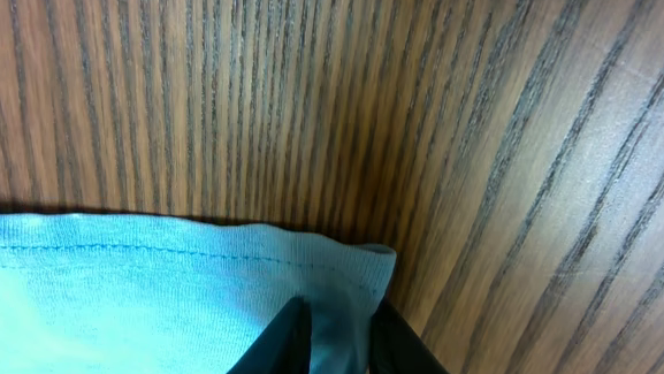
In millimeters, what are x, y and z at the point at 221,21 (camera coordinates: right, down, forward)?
(-22, -32, 72)

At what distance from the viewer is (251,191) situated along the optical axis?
0.285 feet

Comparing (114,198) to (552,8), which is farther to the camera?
(114,198)

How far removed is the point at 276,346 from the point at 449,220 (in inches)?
1.73

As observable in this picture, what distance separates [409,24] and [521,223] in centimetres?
4.8

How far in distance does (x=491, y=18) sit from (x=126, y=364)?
0.136 metres

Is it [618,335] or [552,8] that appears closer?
[552,8]

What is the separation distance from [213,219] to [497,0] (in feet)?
0.249

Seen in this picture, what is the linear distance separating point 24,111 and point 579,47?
4.67 inches

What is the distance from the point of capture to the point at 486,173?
0.076m

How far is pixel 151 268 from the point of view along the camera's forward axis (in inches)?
3.90

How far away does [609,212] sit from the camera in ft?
0.247

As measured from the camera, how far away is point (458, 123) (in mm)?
73

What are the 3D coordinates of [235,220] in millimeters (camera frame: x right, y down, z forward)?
(-23, 8, 91)

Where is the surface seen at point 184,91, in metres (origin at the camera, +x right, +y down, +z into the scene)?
(-0.031, -0.020, 0.079)

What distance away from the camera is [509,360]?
95 mm

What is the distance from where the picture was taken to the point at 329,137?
78mm

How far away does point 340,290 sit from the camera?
90 millimetres

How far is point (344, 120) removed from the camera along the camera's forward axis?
0.251 feet

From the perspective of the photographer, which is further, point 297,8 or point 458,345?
point 458,345
